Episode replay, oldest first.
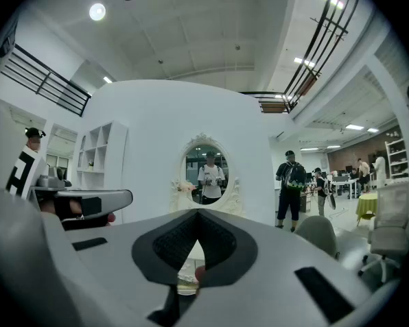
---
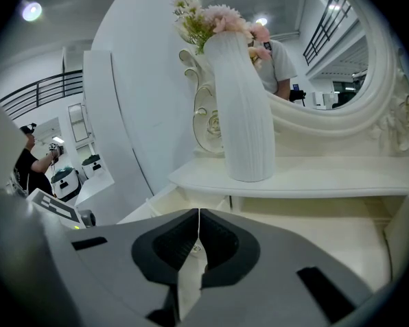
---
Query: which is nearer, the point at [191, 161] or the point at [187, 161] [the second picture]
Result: point at [191, 161]
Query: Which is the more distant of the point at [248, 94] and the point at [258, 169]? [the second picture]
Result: point at [258, 169]
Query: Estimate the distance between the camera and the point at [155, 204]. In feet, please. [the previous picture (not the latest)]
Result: 3.2
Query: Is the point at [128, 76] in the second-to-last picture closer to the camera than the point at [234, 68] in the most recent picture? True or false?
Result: False
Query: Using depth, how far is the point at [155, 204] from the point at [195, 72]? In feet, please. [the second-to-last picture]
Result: 17.0
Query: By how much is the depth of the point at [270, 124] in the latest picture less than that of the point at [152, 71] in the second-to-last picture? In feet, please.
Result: 10.6
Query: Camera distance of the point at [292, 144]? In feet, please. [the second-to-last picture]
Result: 10.7
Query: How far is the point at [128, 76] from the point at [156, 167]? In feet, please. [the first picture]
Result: 17.1
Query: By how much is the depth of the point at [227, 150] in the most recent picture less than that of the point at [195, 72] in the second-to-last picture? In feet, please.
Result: 11.3
